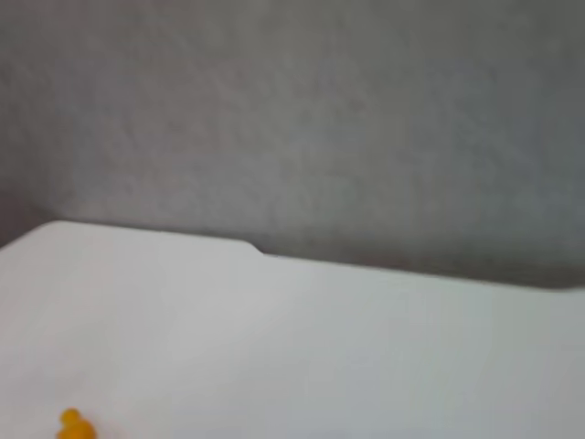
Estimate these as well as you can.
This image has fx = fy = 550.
How far back from the lens is the banana at (x=74, y=424) in metres? A rough figure will do. -> 0.43
how far away is the spot at pixel (x=433, y=112) from the camera in this shot
Report lengths in metres. A rough figure will do. -> 0.50
The spot at pixel (x=318, y=212) or the spot at pixel (x=336, y=41): which one is nearer the camera? -> spot at pixel (x=336, y=41)
For this image, determine the depth of the spot at pixel (x=105, y=425). Report lengths in metres. A rough figure will do. -> 0.46
Say how far the spot at pixel (x=433, y=112) is from the spot at pixel (x=181, y=354). Report lengths in metres. A rough figure will do. -> 0.33
Give the depth of the spot at pixel (x=181, y=354) relative to the camera. Report lengths in metres. A rough figure will do. -> 0.53
